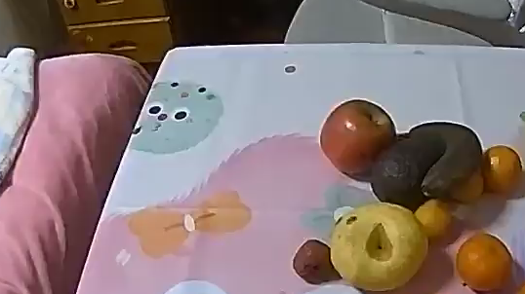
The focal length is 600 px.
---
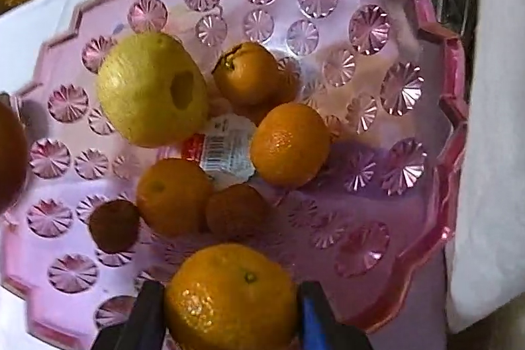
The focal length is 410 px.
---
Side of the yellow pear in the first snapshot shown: right.
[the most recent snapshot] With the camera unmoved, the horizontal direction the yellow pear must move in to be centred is right.
